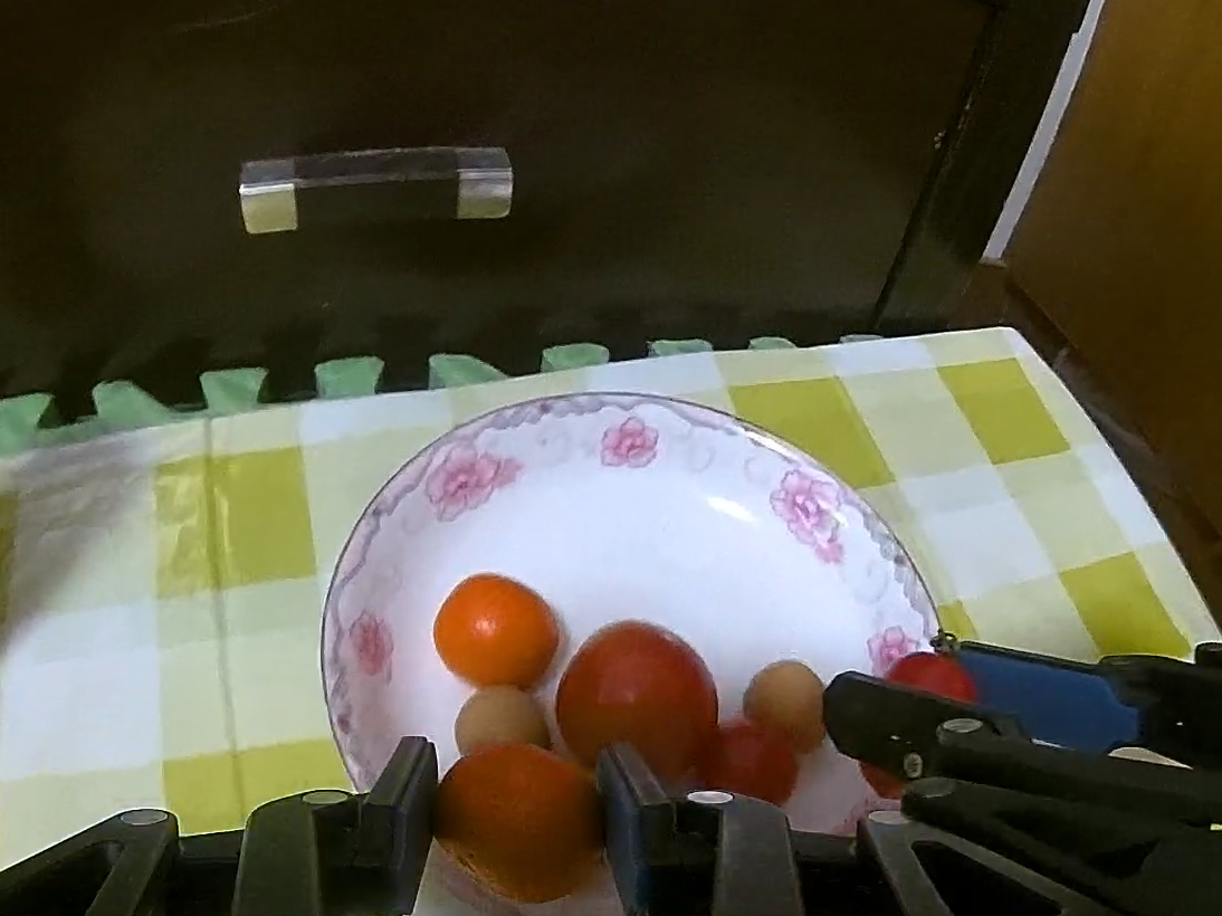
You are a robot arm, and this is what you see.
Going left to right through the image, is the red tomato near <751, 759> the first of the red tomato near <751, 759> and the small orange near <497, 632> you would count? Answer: No.
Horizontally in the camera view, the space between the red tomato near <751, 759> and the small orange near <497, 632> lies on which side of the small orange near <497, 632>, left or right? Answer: Right.
